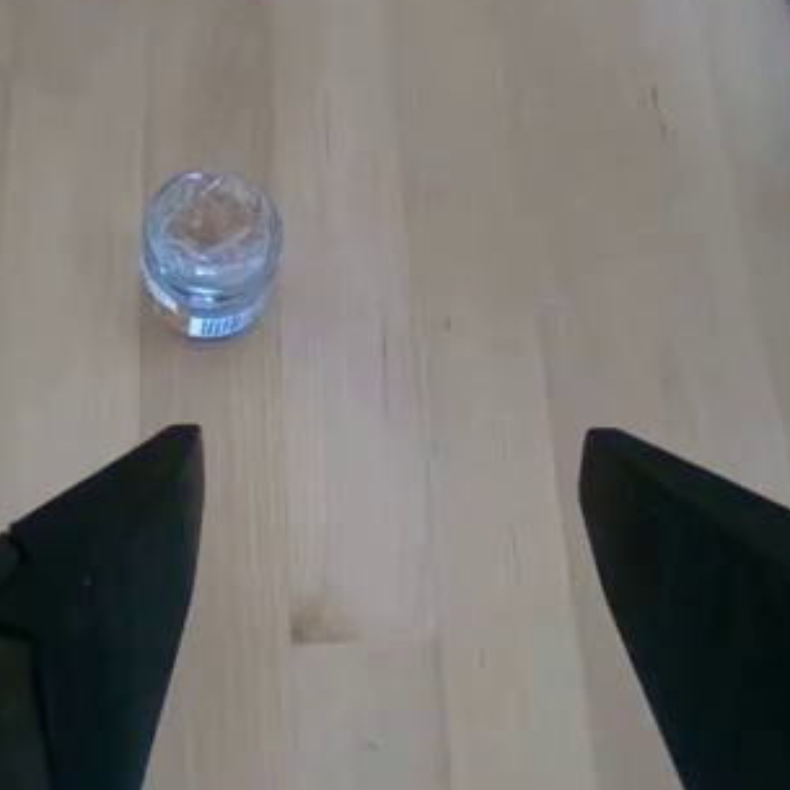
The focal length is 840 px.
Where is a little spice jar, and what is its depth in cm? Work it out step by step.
Location: (213, 218)
Opposite edges: (144, 250), (276, 261)
Span in pixels = √((276 - 144)² + (261 - 250)²) = 132 px
Actual span ≈ 3.7 cm
Distance = focal length · actual span / span in pixels = 840 · 3.7 / 132 = 23.5 cm
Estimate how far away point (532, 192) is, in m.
0.323
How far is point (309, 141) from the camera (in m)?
0.312
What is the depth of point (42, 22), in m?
0.308
